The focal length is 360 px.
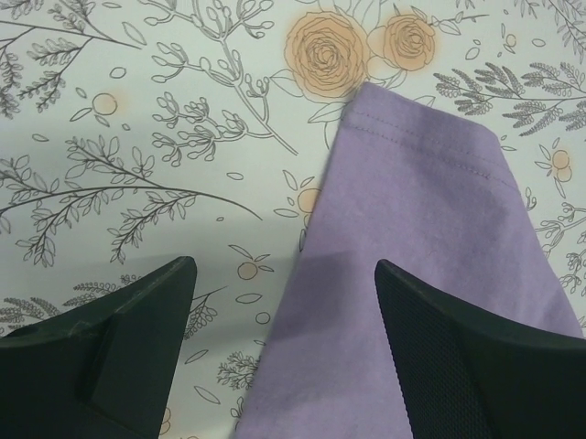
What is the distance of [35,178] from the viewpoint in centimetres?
13.7

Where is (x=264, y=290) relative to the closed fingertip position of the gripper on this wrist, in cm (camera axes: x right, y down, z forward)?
(-0.8, 1.2, 0.9)

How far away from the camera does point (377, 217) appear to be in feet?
0.54

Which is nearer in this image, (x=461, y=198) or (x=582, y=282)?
(x=461, y=198)

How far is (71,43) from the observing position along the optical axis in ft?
0.45

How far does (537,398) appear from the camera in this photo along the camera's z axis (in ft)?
0.18

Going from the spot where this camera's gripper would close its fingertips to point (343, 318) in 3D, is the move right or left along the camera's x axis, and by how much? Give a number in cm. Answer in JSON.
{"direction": "right", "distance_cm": 2.8}

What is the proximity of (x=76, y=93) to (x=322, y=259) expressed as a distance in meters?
0.12

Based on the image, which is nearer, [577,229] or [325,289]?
[325,289]

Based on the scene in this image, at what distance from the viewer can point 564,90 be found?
184mm

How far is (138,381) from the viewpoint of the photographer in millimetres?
96

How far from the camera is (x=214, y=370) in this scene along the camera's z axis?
0.512 feet

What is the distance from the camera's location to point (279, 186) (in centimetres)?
15.6

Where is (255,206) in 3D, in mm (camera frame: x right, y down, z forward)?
(-13, -7, 155)

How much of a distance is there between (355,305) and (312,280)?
2.5cm

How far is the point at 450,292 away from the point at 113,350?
0.15 meters

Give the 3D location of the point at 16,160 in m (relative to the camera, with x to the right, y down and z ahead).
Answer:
(-0.103, -0.024, 0.135)

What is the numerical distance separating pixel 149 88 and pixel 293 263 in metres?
0.09

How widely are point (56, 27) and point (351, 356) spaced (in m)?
0.18

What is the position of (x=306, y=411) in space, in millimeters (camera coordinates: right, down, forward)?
(10, 88, 166)

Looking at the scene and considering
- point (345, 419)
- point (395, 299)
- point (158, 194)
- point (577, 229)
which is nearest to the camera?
point (395, 299)

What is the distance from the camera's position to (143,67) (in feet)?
0.47

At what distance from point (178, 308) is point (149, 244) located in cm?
3.3

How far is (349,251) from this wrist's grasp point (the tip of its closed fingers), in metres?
0.03

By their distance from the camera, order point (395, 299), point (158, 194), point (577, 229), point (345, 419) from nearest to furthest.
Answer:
point (395, 299)
point (158, 194)
point (345, 419)
point (577, 229)

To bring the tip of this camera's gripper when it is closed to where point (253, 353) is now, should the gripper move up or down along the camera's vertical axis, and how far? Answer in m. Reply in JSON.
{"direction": "down", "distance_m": 0.040}

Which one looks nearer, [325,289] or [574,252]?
[325,289]
